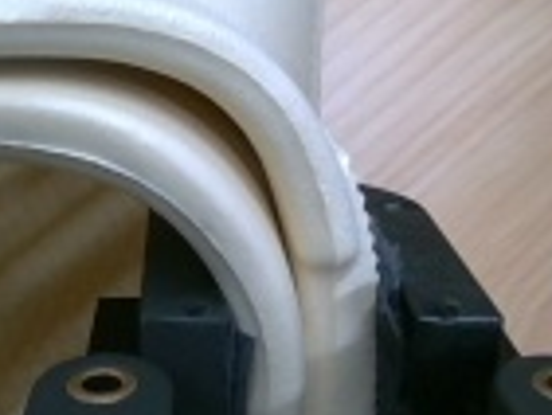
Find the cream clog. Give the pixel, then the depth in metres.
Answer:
(13,25), 0.075 metres

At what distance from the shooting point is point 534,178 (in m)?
0.232

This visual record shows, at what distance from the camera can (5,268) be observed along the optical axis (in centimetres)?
18.9

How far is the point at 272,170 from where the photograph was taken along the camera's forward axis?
8.3 centimetres

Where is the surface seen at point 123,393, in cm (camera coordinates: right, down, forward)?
(-1.3, 1.6, 7.2)

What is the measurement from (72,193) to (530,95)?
0.129 m

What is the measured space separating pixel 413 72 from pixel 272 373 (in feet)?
0.548

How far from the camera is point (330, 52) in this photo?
23.4 centimetres

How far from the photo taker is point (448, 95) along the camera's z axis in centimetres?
23.7

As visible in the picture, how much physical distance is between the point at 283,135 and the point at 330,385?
0.025 m

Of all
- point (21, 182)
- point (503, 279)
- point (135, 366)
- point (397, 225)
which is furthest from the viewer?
point (503, 279)

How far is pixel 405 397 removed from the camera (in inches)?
3.27

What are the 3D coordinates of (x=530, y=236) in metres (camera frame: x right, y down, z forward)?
(0.065, 0.008, 0.225)

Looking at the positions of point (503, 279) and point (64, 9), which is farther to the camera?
point (503, 279)

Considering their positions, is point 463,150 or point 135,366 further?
point 463,150

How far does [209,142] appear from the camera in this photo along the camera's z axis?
0.082 metres

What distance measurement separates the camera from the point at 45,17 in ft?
0.250
